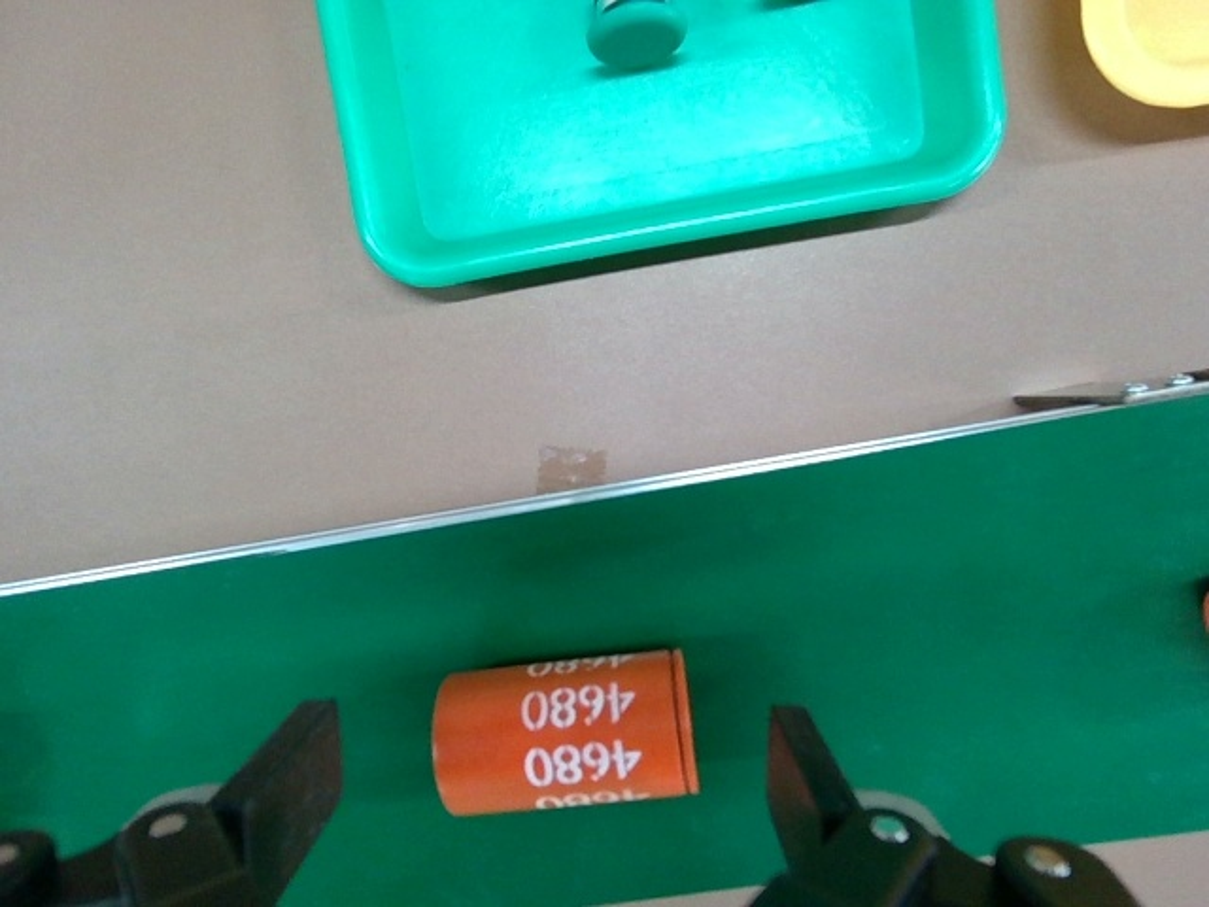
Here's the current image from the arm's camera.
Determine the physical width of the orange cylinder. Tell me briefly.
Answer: Something like 0.043 meters.
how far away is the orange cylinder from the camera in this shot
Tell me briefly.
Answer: The depth is 0.221 meters.
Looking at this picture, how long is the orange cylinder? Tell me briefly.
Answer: Probably 0.080 meters.
